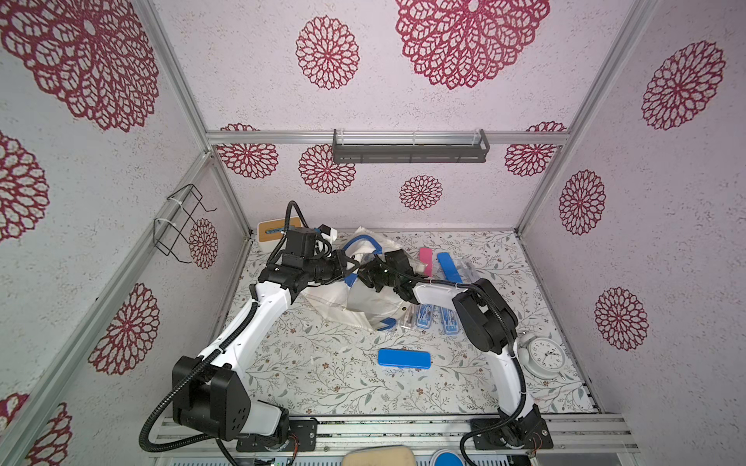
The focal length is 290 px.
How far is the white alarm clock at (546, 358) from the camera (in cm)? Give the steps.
Physical size ≈ 12.1 cm
Edge pixels: (543, 379), (550, 338)
Size in pixels = sqrt((550 - 543)^2 + (379 - 338)^2) = 42 px
Depth = focal length * physical size / size in pixels = 290 * 12.1 / 42 = 83.5 cm
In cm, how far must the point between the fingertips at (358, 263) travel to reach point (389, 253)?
10.4
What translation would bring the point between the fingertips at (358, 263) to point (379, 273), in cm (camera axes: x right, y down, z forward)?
6.1, 3.1, 9.9
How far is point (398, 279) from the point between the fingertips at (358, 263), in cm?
12.4
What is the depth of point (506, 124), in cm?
93.9
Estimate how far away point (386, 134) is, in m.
0.931
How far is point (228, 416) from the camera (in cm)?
42.8
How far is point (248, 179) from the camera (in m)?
1.087
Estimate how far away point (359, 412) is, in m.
0.797
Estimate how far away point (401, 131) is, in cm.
94.4
